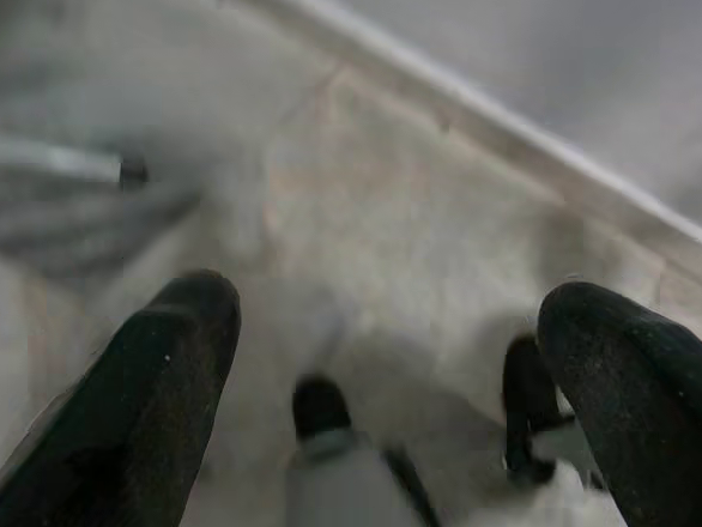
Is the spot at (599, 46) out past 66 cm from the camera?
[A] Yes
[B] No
B
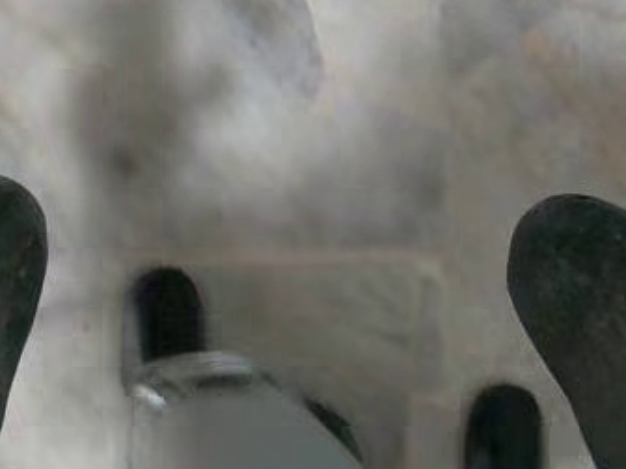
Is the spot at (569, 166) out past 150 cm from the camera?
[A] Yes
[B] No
B
